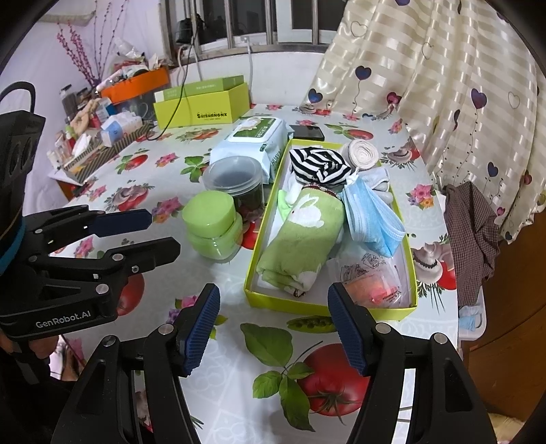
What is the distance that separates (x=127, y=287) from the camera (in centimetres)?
20.0

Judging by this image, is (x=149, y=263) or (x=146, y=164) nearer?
(x=149, y=263)

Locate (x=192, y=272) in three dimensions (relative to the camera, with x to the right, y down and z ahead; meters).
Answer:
(-0.086, 0.044, 0.215)

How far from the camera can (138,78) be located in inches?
18.16

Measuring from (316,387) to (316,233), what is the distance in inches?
5.51

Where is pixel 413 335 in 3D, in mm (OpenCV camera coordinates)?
(138, 101, 152)

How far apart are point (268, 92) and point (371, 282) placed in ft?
2.16

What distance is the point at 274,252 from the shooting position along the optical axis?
0.622ft

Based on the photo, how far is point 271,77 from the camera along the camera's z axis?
534mm

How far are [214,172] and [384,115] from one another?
533mm

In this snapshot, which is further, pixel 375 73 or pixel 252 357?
pixel 375 73

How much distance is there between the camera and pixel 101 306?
2.75 inches

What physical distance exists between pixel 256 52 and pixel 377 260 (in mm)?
684

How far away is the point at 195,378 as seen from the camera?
0.14 meters

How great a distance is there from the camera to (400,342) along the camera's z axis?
6.2 cm

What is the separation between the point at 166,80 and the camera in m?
0.59

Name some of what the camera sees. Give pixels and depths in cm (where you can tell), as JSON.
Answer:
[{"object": "long yellow-green cardboard tray", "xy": [322, 309]}, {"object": "white rabbit", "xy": [306, 212], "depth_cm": 21.0}, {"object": "black-and-white striped cloth", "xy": [317, 164], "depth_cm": 21.4}, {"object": "big counter", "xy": [170, 301], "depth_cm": 19.1}]

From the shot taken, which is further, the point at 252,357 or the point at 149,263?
the point at 252,357
